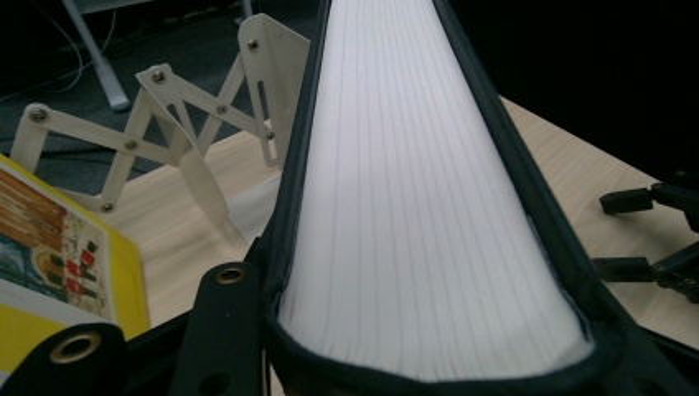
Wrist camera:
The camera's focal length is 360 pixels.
For my depth test, please say which of the spot at pixel (25, 271) and the spot at pixel (71, 162) is the farther object.
Answer: The spot at pixel (71, 162).
For my depth test, please say which of the spot at pixel (35, 207) and the spot at pixel (165, 315) is the farther object.
Answer: The spot at pixel (165, 315).
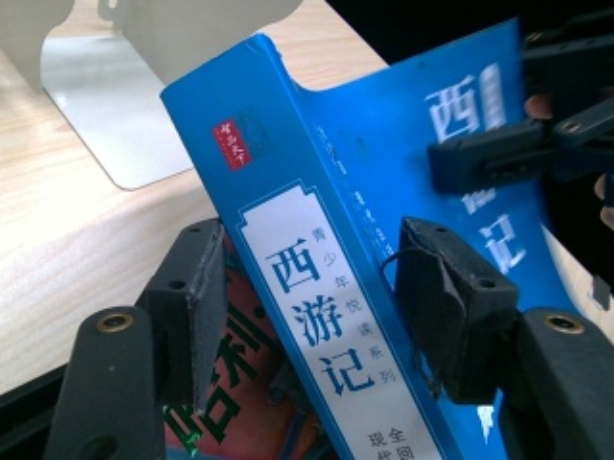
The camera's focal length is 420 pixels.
For my depth test, please say which of the spot at pixel (398, 334) and the red cover at (256, 384) is the farther object.
Answer: The red cover at (256, 384).
For my depth test, please say which of the spot at pixel (167, 123) and the spot at pixel (553, 321) is the farther object.
Answer: The spot at pixel (167, 123).
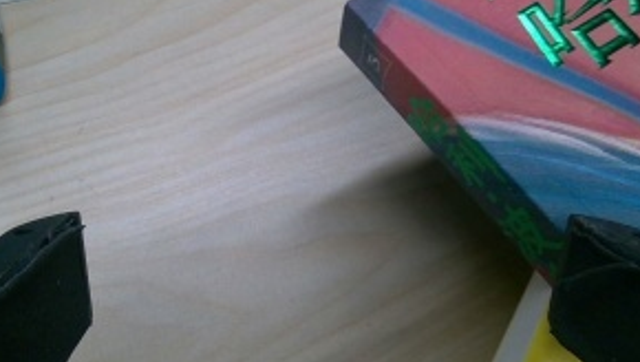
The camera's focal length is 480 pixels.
For my depth test, please say which of the spot at pixel (577, 98) and the spot at pixel (310, 345) is the farther object.
Answer: The spot at pixel (310, 345).
For my depth test, please say which of the spot at pixel (270, 274) and the spot at pixel (142, 54) is the farther object.
Answer: The spot at pixel (142, 54).
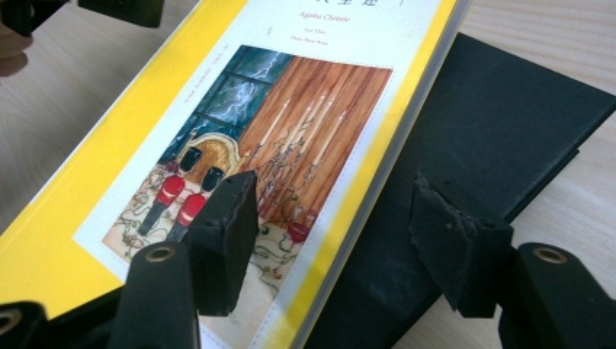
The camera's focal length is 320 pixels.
For my depth test, please say which of the spot at pixel (590, 230) and the spot at pixel (39, 176) is the farther object.
Answer: The spot at pixel (39, 176).
For my depth test, please say which of the black book at (500, 122) and the spot at pixel (18, 201) is the farther object.
Answer: The spot at pixel (18, 201).
